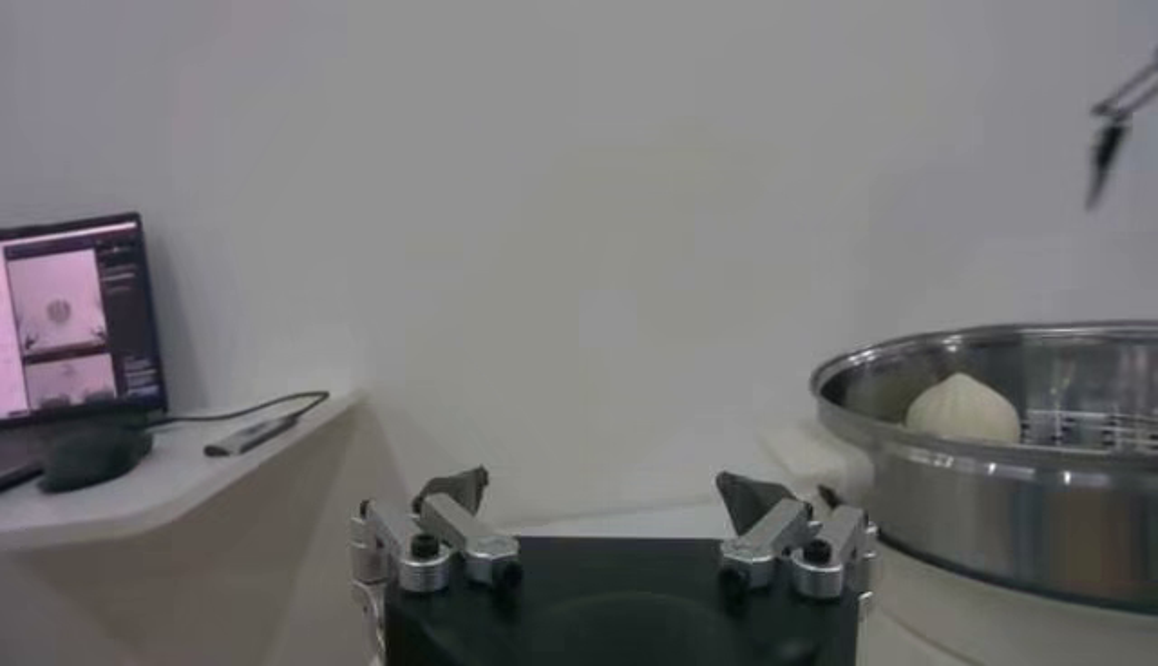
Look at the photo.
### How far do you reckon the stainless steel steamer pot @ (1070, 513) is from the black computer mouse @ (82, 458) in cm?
70 cm

